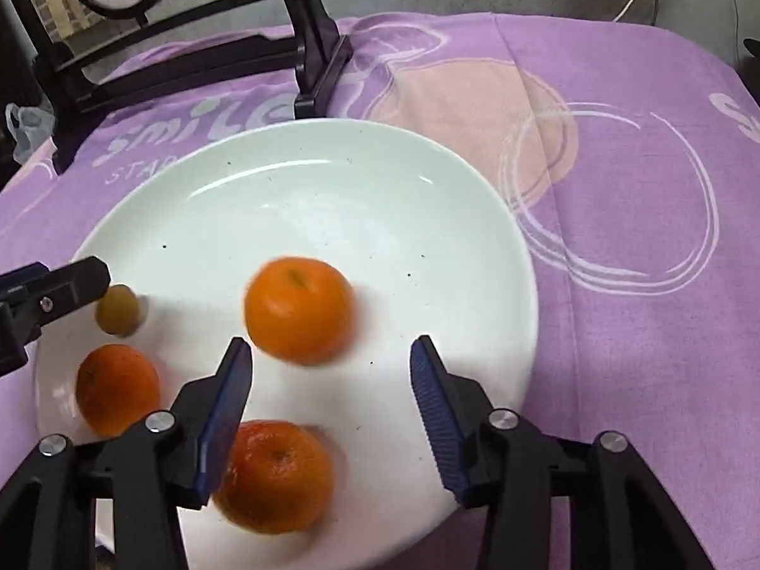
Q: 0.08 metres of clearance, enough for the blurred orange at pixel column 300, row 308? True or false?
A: true
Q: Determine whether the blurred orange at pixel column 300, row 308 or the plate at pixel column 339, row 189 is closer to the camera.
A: the blurred orange
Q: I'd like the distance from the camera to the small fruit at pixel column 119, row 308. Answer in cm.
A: approximately 18.7 centimetres
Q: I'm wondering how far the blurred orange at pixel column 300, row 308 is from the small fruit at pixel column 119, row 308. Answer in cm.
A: approximately 11.1 centimetres
